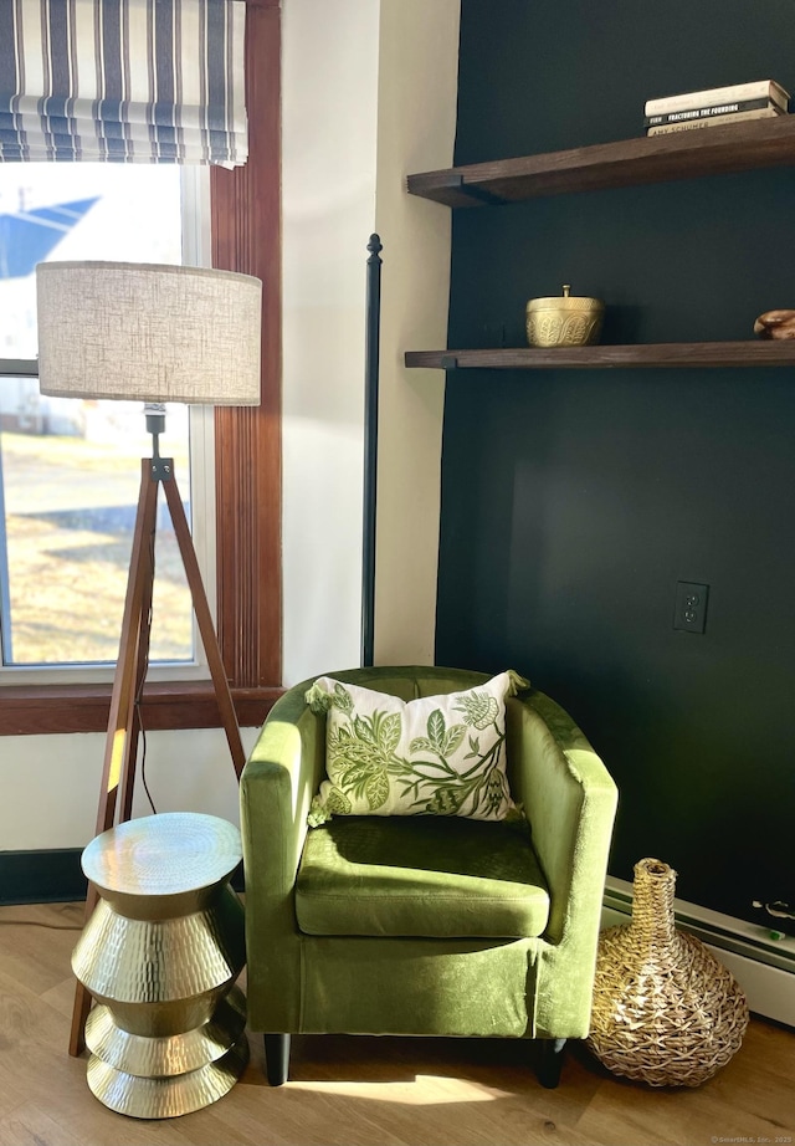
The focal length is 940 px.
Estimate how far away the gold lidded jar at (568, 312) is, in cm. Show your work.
Opposite edges: (525, 315), (602, 315)
Real size ≈ 17.1 cm
Size in pixels = 602 − 525 = 77 px
Depth = focal length × real size ÷ size in pixels = 940 × 17.1 ÷ 77 = 208.8 cm
